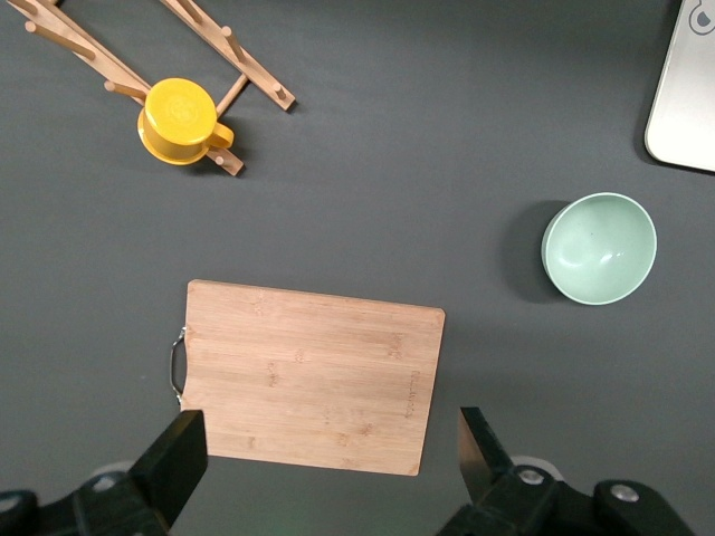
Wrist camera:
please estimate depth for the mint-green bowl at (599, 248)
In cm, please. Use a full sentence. The mint-green bowl at (599, 248) sits 55.8 centimeters from the camera.
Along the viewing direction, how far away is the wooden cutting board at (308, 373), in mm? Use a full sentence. The wooden cutting board at (308, 373) is at a depth of 572 millimeters.
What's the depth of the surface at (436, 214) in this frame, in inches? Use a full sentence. From where the picture was taken, the surface at (436, 214) is about 21.9 inches away.
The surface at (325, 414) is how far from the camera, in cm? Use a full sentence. Along the camera's viewing axis, the surface at (325, 414) is 58.1 centimeters out.
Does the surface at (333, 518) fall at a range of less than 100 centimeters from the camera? yes
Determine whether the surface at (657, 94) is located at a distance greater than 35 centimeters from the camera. yes
